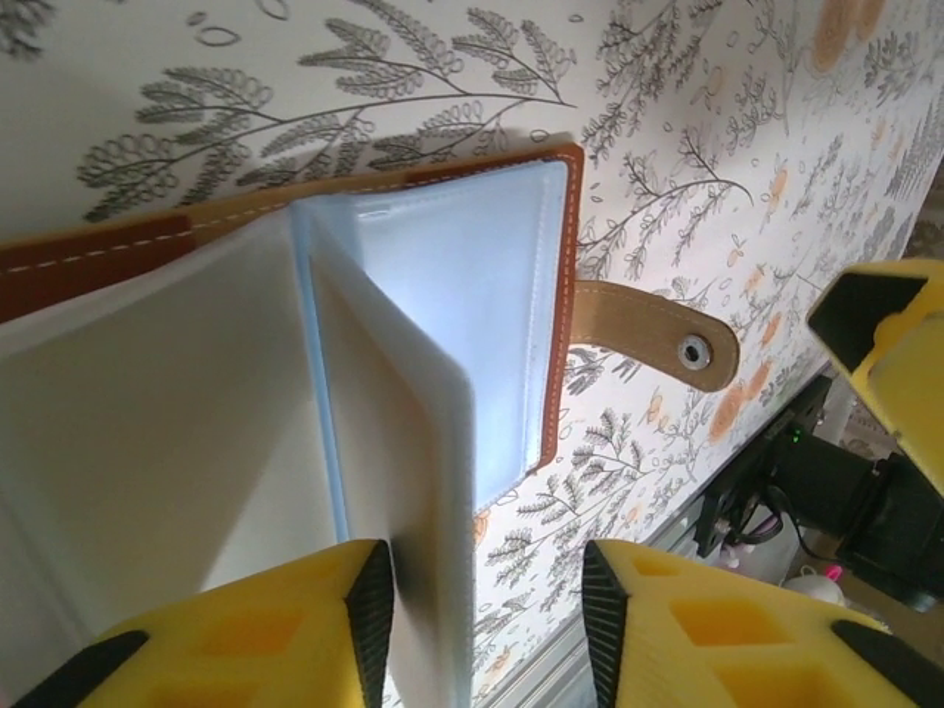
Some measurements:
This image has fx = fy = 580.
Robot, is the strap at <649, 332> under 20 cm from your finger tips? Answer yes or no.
Yes
